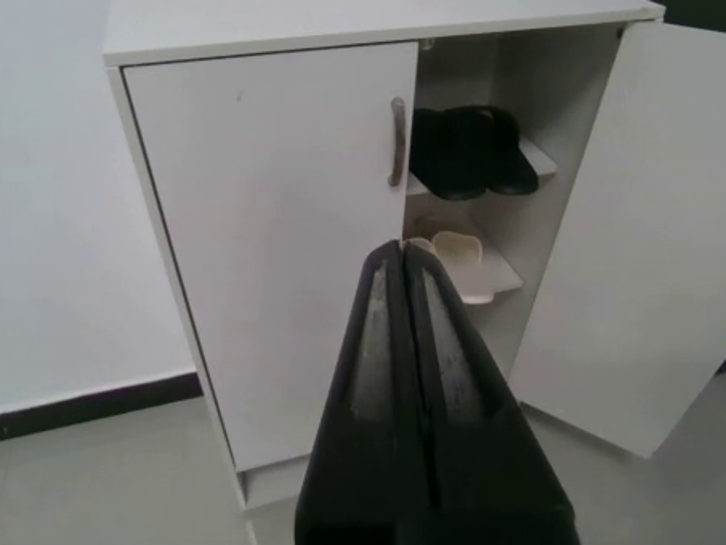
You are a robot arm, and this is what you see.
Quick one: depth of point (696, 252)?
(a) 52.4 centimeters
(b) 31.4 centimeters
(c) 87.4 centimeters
a
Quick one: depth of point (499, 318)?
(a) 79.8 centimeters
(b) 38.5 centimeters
a
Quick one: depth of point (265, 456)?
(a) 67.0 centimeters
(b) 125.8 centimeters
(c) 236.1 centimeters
a
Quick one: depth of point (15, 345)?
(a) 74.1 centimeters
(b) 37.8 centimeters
a
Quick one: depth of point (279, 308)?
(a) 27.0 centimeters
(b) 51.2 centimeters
b
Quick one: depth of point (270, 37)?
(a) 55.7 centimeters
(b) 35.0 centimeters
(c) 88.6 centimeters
b
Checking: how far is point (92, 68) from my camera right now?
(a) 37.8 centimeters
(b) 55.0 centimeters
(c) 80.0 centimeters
b
